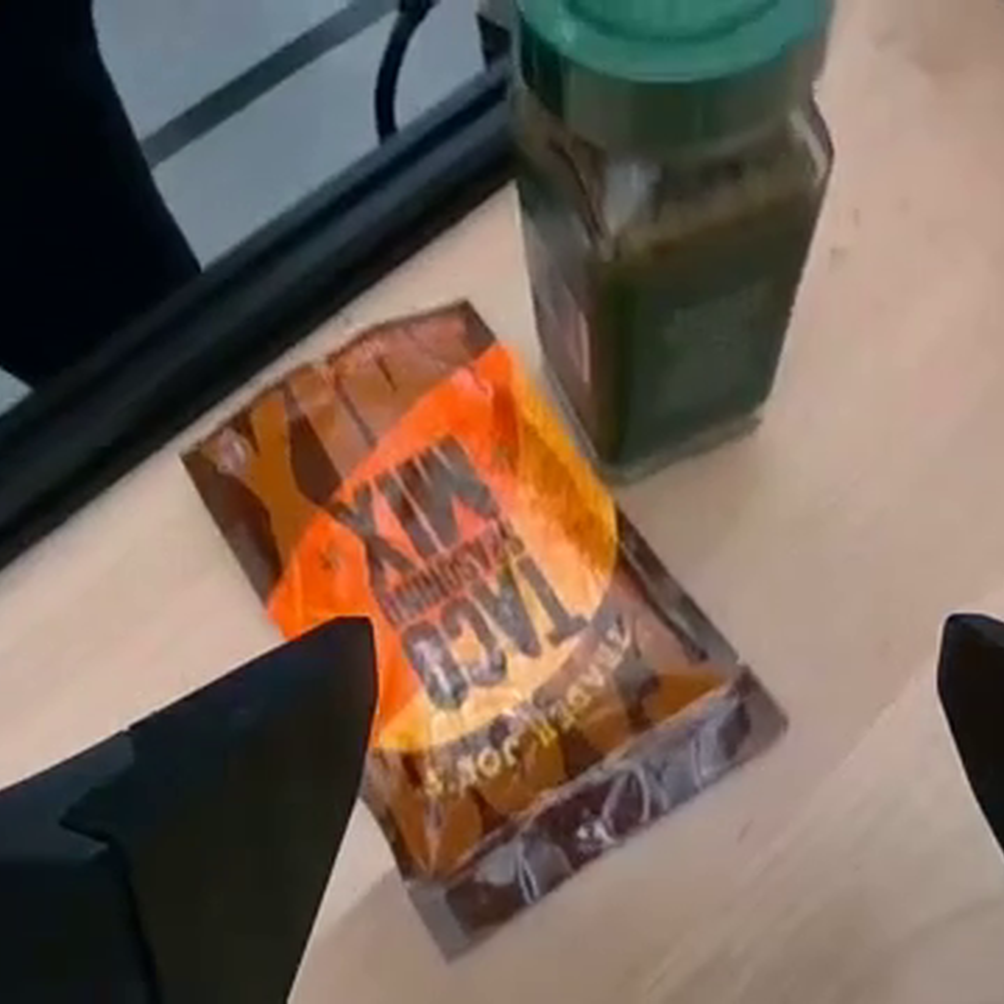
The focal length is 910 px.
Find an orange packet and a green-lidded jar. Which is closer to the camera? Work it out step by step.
Orange packet: at (500, 614), depth ≈ 18.2 cm
Green-lidded jar: at (673, 227), depth ≈ 13.1 cm
Depths: 13.1 < 18.2
Closer to the camera: green-lidded jar
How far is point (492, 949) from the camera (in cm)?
16.6
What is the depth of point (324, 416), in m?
0.199
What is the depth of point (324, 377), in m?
0.204
